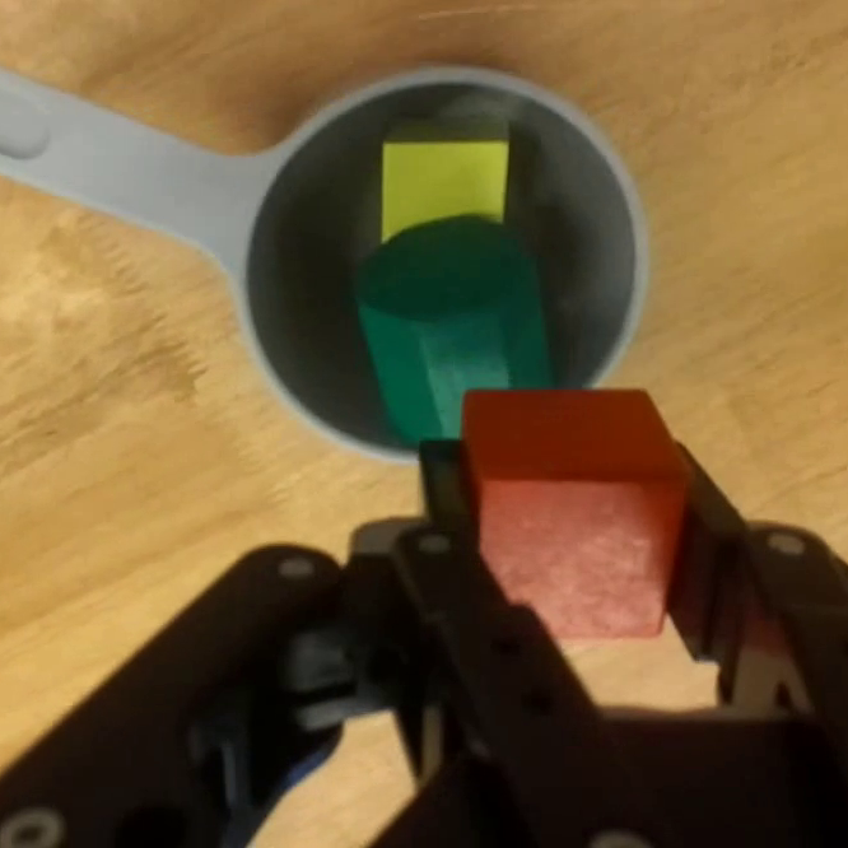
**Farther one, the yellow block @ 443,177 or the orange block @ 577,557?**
the yellow block

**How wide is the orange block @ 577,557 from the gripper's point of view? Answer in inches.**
1.3 inches

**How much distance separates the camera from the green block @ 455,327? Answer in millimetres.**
185 millimetres

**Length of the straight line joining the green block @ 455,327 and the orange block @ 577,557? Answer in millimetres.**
57 millimetres

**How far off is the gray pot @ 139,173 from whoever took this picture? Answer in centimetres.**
17.9 centimetres

